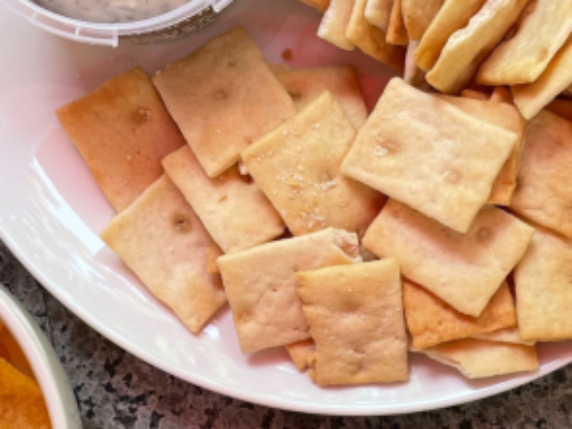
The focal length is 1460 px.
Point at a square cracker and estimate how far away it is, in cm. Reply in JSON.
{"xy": [429, 154], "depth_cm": 41.3}
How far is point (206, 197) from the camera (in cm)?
42.6
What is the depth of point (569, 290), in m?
0.413
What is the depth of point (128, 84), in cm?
43.1
